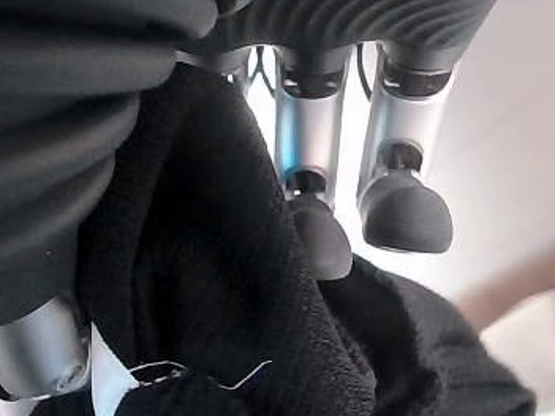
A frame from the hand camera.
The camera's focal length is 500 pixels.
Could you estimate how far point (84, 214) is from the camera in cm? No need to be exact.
7
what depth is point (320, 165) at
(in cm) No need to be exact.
16
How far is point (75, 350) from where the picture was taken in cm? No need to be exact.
9
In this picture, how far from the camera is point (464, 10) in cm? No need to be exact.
10
